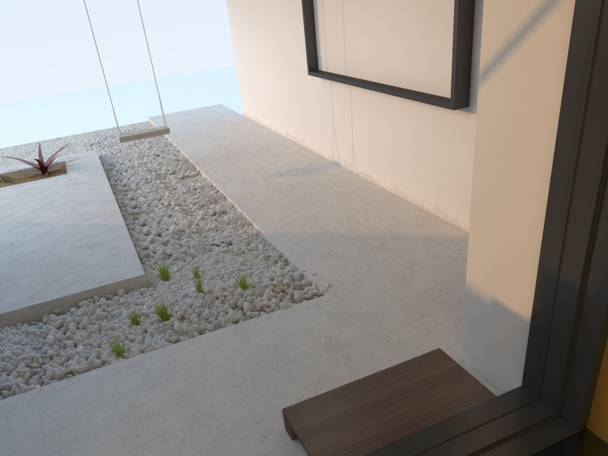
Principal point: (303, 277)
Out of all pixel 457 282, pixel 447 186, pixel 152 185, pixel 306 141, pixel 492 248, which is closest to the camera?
pixel 492 248

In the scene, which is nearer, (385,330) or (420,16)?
(385,330)

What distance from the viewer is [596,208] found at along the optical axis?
4.48ft

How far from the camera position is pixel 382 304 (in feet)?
8.70

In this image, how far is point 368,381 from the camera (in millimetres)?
2014

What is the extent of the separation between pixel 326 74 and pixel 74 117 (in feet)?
30.7

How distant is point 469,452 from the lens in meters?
1.61

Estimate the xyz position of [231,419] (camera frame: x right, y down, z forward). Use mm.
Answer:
(-284, 555, 2050)

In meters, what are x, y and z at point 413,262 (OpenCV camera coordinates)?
(0.63, -0.08, 3.00)

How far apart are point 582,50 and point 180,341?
2.04 metres

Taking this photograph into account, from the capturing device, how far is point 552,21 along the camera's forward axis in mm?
1379

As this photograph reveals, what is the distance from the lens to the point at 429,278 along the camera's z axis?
2836 mm

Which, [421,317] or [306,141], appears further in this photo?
[306,141]

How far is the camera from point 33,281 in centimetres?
313

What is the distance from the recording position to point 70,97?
14.3 meters

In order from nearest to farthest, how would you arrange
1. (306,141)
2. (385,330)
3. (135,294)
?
(385,330) < (135,294) < (306,141)

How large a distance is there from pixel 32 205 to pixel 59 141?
2.94 m

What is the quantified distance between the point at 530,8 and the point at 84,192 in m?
3.99

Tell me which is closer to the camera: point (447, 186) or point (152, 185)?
point (447, 186)

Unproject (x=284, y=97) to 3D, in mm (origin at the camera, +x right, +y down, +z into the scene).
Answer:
(-199, -1856, 5410)

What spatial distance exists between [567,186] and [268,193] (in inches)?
118

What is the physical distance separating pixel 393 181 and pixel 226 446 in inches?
101

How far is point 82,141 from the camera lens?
6722 millimetres
